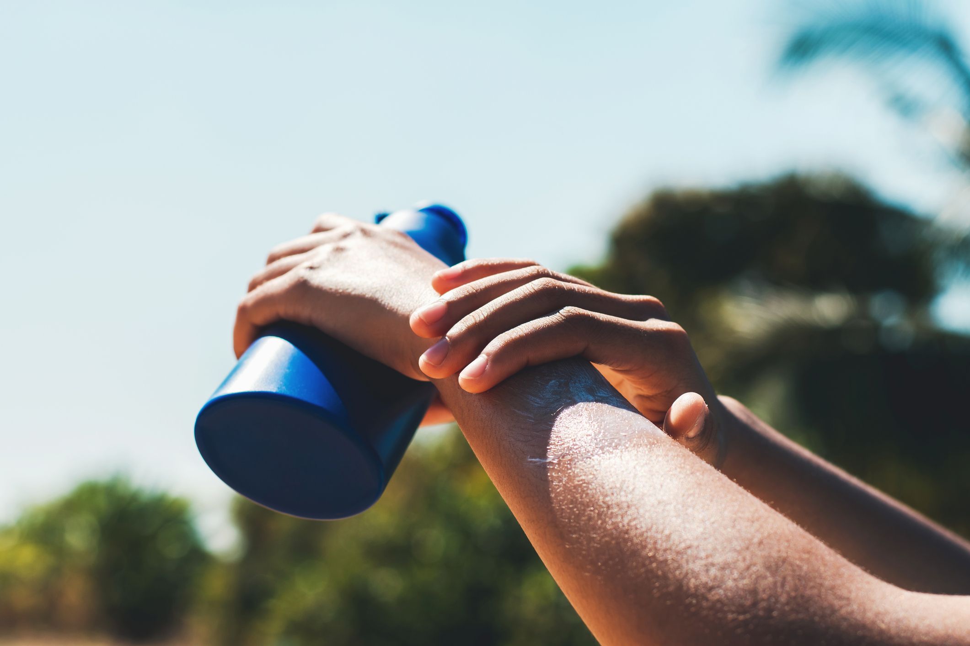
If I'm looking through this camera, how far away is the blue spray bottle?
Answer:
approx. 0.395 meters
i need the depth for point [250, 422]
Answer:
approx. 0.410 meters
From the blue spray bottle at [320, 408], how far is point [250, 422]?
Answer:
approx. 0.037 meters
So how far away from us is point [362, 378] in this picture?
Answer:
approx. 0.422 meters
Distance between point [366, 238] and point [946, 550] please
Answer:
approx. 0.328 meters
the camera and point [366, 238] less than 0.3 meters apart?
Answer:
no
